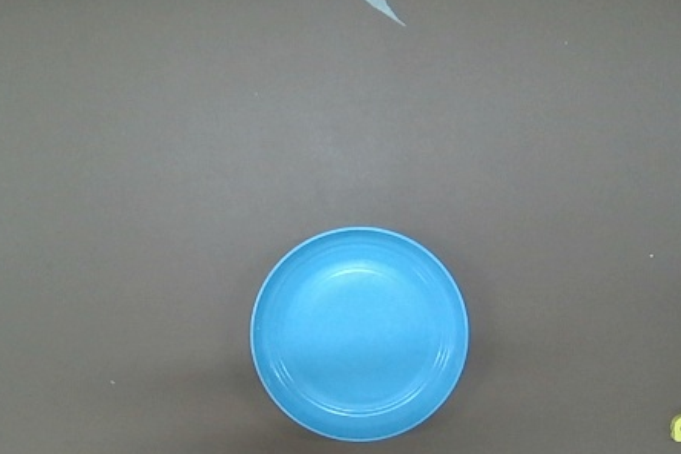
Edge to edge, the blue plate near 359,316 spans 19.7cm.
